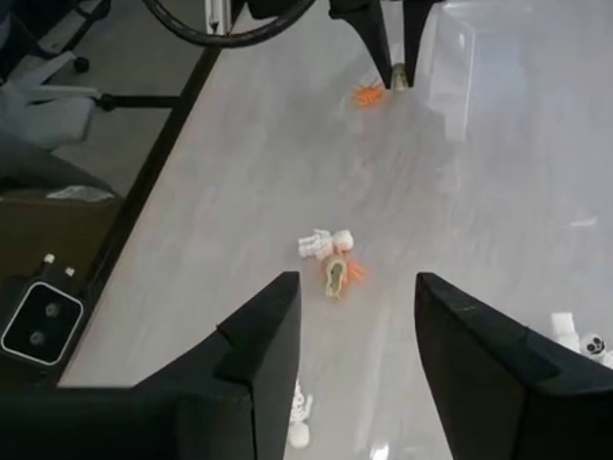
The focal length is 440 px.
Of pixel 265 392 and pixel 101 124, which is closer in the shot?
pixel 265 392

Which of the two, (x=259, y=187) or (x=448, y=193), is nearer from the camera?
(x=448, y=193)

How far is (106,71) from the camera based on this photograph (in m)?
1.94

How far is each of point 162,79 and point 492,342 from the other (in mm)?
1949

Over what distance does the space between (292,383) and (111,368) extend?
0.762 feet

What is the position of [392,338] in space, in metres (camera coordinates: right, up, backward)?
(0.049, -0.061, -0.248)

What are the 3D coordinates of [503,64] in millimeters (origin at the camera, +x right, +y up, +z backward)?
(155, 130, -337)

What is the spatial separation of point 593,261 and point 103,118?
185.1cm

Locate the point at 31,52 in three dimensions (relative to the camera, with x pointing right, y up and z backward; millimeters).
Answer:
(-1255, 814, -2048)

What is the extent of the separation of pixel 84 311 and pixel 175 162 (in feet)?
0.45

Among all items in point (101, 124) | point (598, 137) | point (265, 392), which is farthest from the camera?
point (101, 124)

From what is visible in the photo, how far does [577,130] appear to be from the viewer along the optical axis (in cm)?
28.8

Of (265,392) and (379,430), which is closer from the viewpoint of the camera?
(265,392)

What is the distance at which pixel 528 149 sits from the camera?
290 millimetres

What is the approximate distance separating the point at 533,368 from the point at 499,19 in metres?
0.39

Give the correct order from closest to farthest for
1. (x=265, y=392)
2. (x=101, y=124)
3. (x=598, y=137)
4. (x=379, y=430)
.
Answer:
(x=265, y=392) → (x=379, y=430) → (x=598, y=137) → (x=101, y=124)

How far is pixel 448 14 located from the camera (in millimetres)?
386

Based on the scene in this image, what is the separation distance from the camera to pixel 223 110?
0.39 metres

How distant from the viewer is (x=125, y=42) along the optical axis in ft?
6.69

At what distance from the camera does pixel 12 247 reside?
0.53m

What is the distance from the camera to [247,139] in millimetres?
364

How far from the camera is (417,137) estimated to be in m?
0.32
